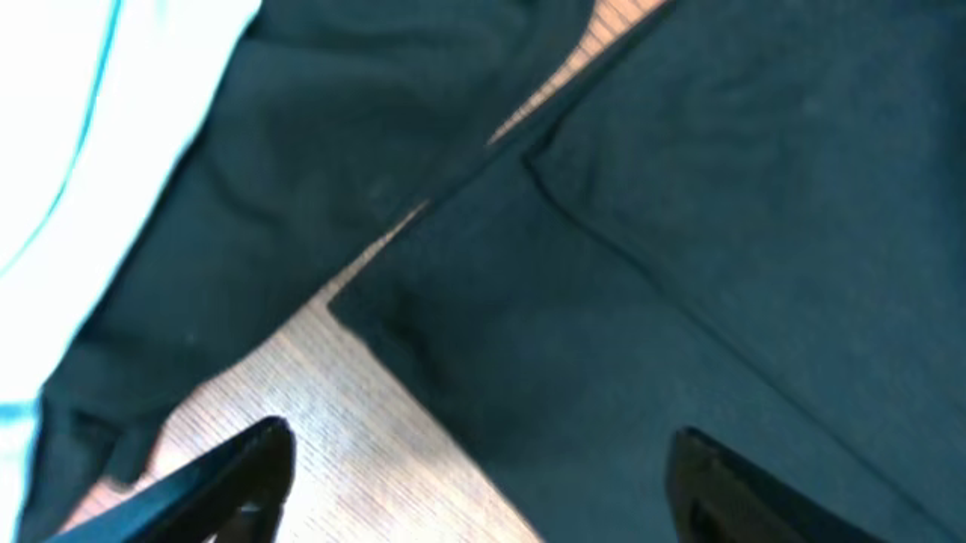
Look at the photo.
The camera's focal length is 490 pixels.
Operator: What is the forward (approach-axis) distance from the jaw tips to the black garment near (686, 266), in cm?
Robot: About 10.4 cm, forward only.
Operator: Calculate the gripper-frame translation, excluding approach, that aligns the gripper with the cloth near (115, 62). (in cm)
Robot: 12.1 cm left and 6.4 cm up.
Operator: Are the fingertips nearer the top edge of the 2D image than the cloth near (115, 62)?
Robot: No.
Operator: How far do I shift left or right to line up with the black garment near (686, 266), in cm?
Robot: For the black garment near (686, 266): 8.0 cm right.
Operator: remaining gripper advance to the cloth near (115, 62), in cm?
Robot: Roughly 10.2 cm ahead of the tips.
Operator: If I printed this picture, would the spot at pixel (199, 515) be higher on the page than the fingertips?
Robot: No.
